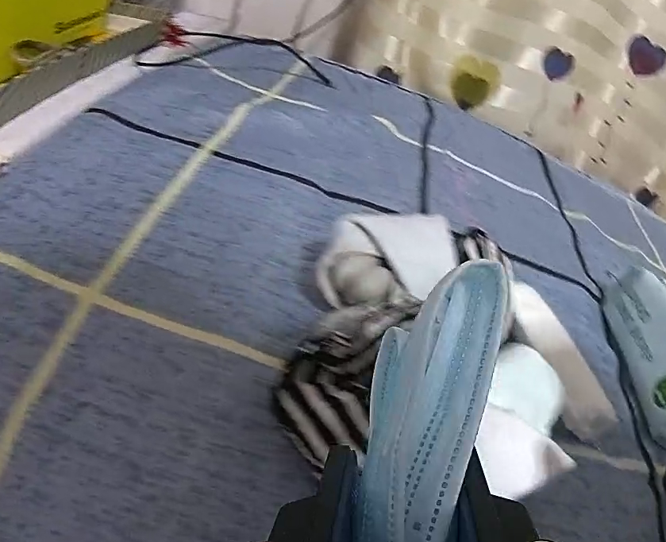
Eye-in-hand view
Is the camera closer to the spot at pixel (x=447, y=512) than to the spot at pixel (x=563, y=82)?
Yep.
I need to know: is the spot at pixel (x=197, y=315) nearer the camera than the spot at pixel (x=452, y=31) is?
Yep.
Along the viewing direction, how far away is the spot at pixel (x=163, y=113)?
32.2cm.
